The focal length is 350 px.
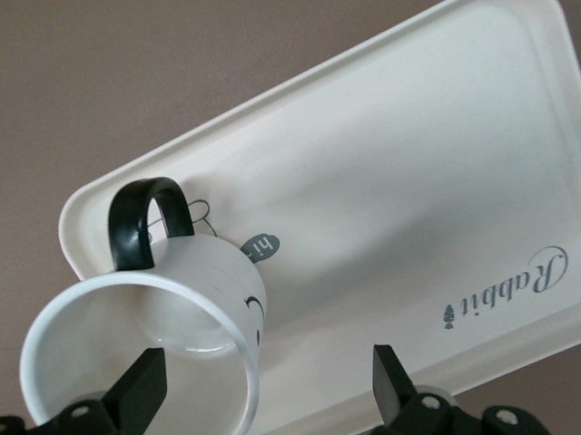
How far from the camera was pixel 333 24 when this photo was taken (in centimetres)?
19.3

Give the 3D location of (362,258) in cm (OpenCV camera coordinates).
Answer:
(4.3, 2.3, 22.0)

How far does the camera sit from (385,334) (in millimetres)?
230

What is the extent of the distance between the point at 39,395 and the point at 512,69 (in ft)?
0.927

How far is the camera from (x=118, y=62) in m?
0.197

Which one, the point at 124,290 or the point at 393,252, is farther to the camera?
the point at 393,252

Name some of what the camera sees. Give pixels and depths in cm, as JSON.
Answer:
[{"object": "cup", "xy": [212, 282], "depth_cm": 15.1}]

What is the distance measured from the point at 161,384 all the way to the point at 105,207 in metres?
0.117

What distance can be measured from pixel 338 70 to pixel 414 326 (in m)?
0.166

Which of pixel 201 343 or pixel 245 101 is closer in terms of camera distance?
pixel 245 101

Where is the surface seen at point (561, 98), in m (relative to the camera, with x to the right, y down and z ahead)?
(0.153, -0.070, 0.199)

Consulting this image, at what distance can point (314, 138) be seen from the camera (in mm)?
205

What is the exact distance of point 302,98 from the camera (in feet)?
0.656

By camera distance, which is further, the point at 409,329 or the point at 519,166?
the point at 409,329

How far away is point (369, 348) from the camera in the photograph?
232mm

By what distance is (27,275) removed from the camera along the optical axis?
22.4 cm

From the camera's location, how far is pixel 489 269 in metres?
0.221

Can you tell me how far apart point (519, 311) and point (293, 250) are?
15.3cm
